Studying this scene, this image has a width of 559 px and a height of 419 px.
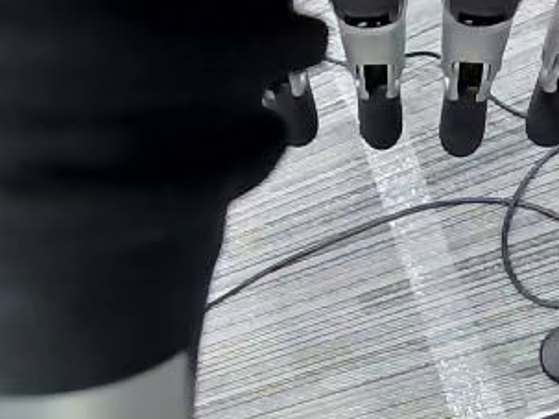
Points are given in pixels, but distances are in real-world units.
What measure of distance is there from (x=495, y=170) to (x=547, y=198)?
0.214ft

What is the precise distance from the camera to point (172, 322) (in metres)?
0.069

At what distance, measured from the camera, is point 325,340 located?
0.648 m

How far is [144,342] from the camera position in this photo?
2.65 inches

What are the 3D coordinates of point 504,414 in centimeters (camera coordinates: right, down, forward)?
(23.5, 21.4, 54.8)

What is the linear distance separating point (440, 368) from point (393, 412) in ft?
0.238

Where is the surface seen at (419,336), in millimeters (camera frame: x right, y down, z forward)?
(156, 142, 600)

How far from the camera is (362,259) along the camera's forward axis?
0.642m

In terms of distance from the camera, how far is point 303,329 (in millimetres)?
662

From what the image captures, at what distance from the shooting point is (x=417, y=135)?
0.646 metres

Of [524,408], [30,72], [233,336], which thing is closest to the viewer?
[30,72]

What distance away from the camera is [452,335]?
584 mm

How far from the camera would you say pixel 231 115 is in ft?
0.208

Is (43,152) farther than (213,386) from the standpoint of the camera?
No

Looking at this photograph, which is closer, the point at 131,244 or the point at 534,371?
the point at 131,244

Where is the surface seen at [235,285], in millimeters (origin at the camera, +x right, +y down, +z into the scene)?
(-53, 96, 718)

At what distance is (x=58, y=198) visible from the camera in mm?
59

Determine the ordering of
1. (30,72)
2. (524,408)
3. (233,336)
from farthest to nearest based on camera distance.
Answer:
(233,336) > (524,408) > (30,72)

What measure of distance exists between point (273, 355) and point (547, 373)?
31.2 cm

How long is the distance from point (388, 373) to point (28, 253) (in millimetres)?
596

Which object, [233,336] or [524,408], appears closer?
[524,408]

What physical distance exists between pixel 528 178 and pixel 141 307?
588 mm
